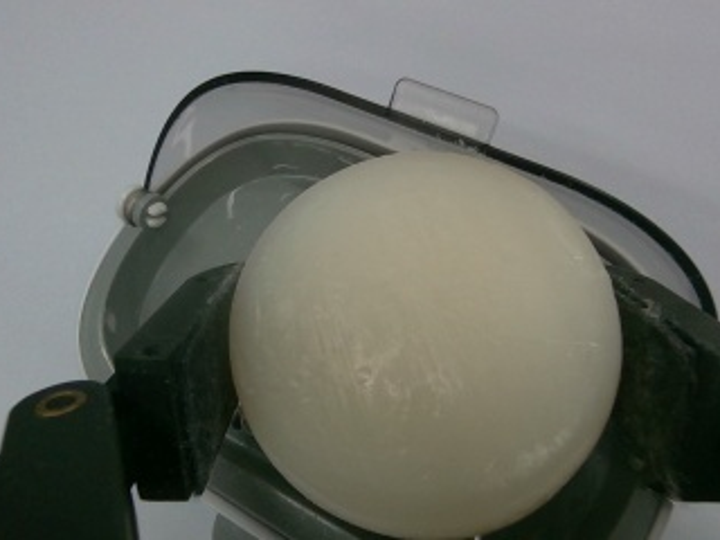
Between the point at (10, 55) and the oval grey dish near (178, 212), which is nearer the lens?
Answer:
oval grey dish near (178, 212)
